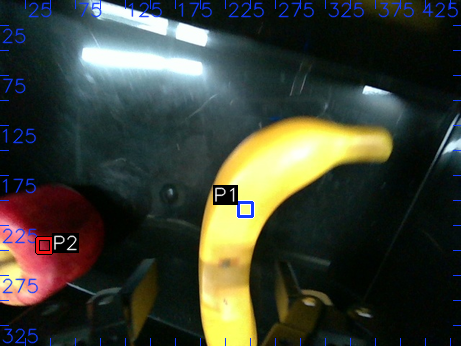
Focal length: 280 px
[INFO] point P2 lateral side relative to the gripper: left
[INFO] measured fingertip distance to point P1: 5 cm
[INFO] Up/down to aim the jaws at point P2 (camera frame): up
